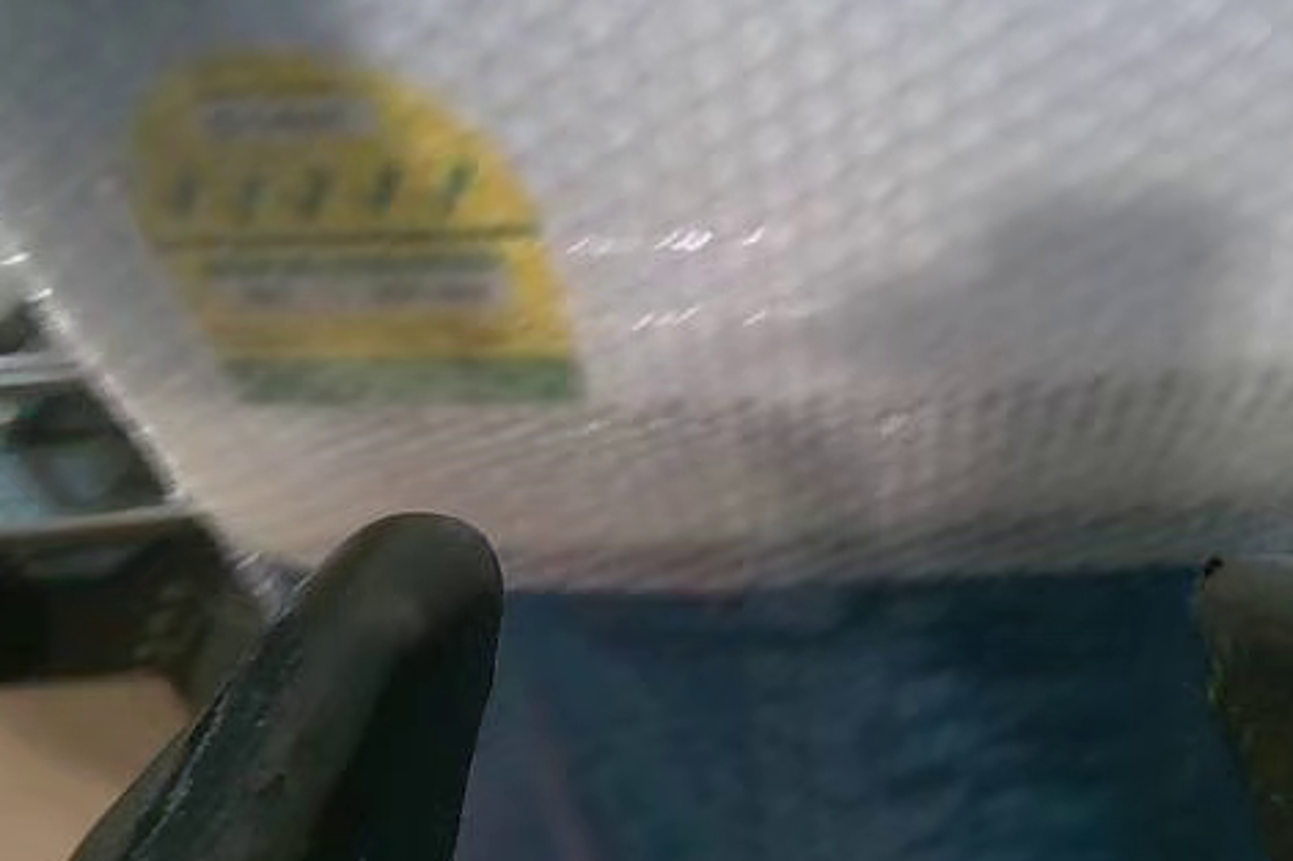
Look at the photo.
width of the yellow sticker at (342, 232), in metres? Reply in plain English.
The breadth of the yellow sticker at (342, 232) is about 0.08 m.

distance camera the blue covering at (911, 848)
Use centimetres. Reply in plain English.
From the lens, the blue covering at (911, 848) is about 34 cm away.

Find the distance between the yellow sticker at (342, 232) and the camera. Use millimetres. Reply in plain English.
Measured from the camera, the yellow sticker at (342, 232) is 211 mm away.

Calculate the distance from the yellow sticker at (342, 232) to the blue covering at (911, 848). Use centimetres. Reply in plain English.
The vector from the yellow sticker at (342, 232) to the blue covering at (911, 848) has a length of 24 cm.

